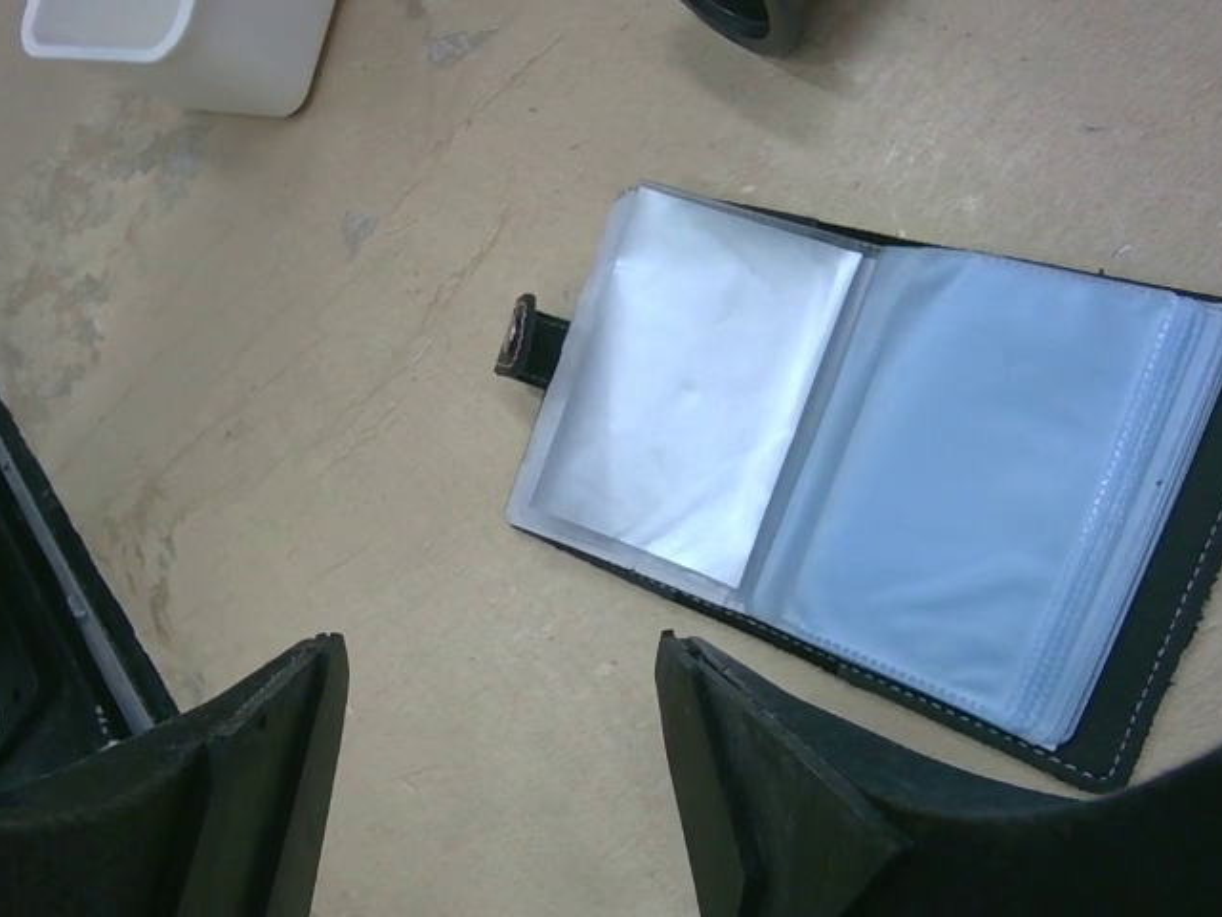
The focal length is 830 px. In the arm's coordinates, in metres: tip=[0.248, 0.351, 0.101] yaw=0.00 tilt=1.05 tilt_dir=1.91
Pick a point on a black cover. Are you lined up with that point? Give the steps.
Black cover: at (1091, 763)
Where the gripper would land if lowered vertically: (661, 607)
Gap right in the image ≈ 0.093 m
Gap up in the image ≈ -0.031 m
Image right, in the arm's axes = (cos(yaw), sin(yaw)) = (cos(0.00), sin(0.00)) = (1.000, 0.000)
Image up, in the arm's axes = (-sin(yaw), cos(yaw)) = (0.000, 1.000)
Move = gap right · image right + gap up · image up = 0.093 · (1.000, 0.000) + (-0.031) · (0.000, 1.000) = (0.093, -0.031) m
New position = tip + move = (0.248, 0.351) + (0.093, -0.031) = (0.341, 0.320) m
Length of the move = √(0.093² + (-0.031)²) = 0.098 m
Lined up (within 0.02 m)? 0.098 ≥ 0.02, so no
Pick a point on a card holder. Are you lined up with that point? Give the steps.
Card holder: at (1125, 554)
Where the gripper would land if lowered vertically: (661, 607)
Gap right in the image ≈ 0.101 m
Gap up in the image ≈ 0.012 m
Image right, in the arm's axes = (cos(yaw), sin(yaw)) = (cos(0.00), sin(0.00)) = (1.000, 0.000)
Image up, in the arm's axes = (-sin(yaw), cos(yaw)) = (0.000, 1.000)
Move = gap right · image right + gap up · image up = 0.101 · (1.000, 0.000) + 0.012 · (0.000, 1.000) = (0.101, 0.012) m
New position = tip + move = (0.248, 0.351) + (0.101, 0.012) = (0.349, 0.363) m
Length of the move = √(0.101² + 0.012²) = 0.102 m
Lined up (within 0.02 m)? 0.102 ≥ 0.02, so no
